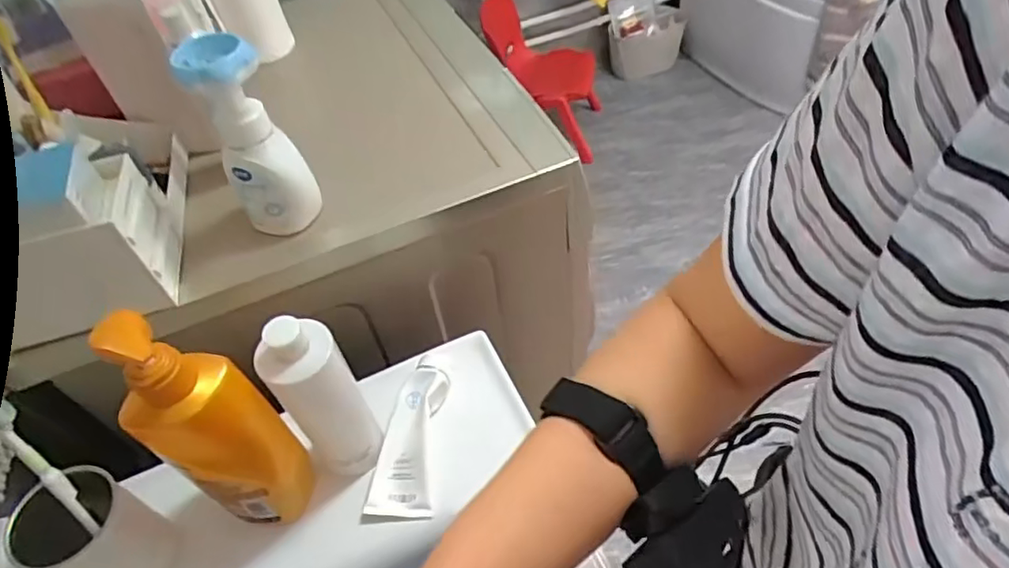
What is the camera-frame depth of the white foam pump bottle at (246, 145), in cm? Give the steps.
Opposite edges: (199, 34), (303, 231)
Real size parallel to the image plane ≈ 20.0 cm
Size in the image = √((303 - 199)² + (231 - 34)²) = 223 px
Focal length ≈ 600 px
Distance = focal length · real size / size in the image = 600 · 20.0 / 223 = 53.8 cm
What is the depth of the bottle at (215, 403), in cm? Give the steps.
Opposite edges: (91, 330), (310, 498)
Real size parallel to the image plane ≈ 20.8 cm
Size in the image = √((310 - 91)² + (498 - 330)²) = 276 px
Distance = focal length · real size / size in the image = 600 · 20.8 / 276 = 45.2 cm
